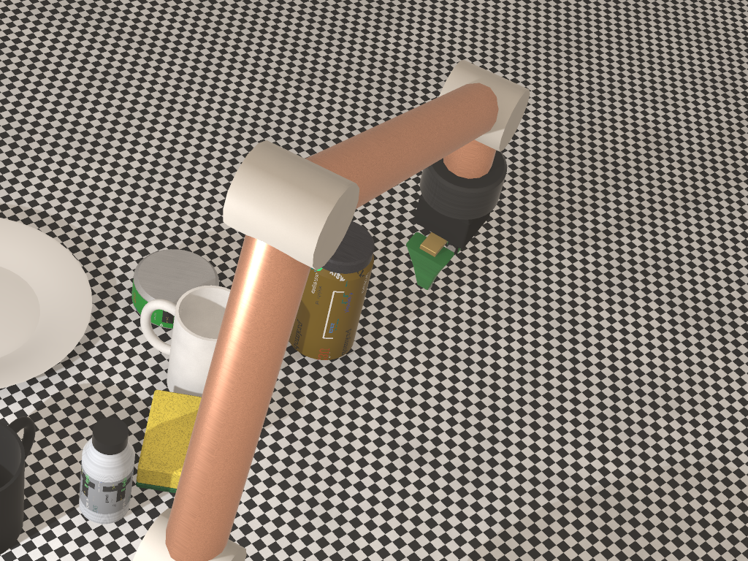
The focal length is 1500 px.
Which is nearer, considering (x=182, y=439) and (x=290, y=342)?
(x=182, y=439)

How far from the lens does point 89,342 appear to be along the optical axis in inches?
57.51

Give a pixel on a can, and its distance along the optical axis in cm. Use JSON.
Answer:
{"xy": [169, 280], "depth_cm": 149.0}

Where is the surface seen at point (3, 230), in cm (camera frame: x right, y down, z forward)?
(-37.5, -5.1, 152.1)

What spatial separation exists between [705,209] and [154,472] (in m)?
0.774

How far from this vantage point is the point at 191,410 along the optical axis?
1.386 meters

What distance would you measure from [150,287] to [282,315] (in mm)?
546

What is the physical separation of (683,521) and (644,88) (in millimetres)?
678

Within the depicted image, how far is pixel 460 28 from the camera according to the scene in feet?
6.361

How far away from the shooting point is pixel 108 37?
1797 mm

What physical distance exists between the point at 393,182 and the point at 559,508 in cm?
49.6

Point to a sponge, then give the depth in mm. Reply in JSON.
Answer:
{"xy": [166, 440], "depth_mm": 1357}

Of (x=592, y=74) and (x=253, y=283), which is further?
(x=592, y=74)

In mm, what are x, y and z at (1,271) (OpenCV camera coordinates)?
(-371, -9, 1500)

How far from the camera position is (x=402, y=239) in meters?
1.643

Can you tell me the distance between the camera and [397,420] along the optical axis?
4.797ft

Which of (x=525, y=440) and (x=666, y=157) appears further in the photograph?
(x=666, y=157)

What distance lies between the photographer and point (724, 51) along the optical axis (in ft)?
6.599

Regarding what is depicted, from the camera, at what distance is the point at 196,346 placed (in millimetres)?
1367
